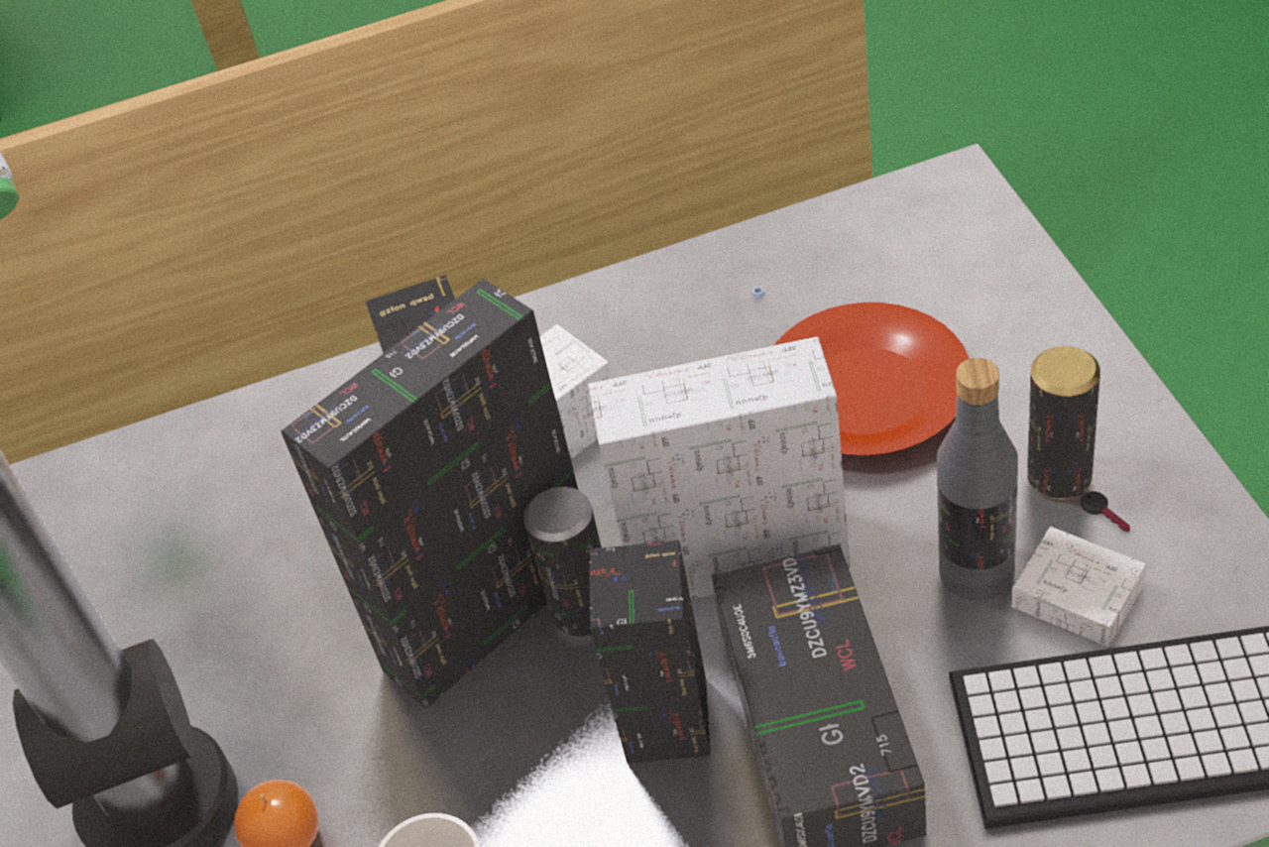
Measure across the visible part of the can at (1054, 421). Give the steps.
True size ≈ 5.1 cm
Edges: (1029, 421), (1096, 423)
Size in the image = √((1096 - 1029)² + (423 - 421)²) = 67 px
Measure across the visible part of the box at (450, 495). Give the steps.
True size ≈ 20.3 cm
Edges: (343, 577), (559, 413)
Size in the image = √((559 - 343)² + (577 - 413)²) = 271 px
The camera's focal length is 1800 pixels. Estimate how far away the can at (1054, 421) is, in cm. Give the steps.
Distance = focal length × true size / size in the image = 1800 × 5.1 / 67 = 137.0 cm
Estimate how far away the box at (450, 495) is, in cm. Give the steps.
Distance = focal length × true size / size in the image = 1800 × 20.3 / 271 = 134.8 cm
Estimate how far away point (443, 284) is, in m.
1.675
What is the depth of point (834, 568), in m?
1.371
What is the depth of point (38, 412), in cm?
204.6
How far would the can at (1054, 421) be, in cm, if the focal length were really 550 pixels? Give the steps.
Distance = focal length × true size / size in the image = 550 × 5.1 / 67 = 41.9 cm
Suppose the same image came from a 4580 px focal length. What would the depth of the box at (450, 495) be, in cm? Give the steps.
Distance = focal length × true size / size in the image = 4580 × 20.3 / 271 = 343.1 cm
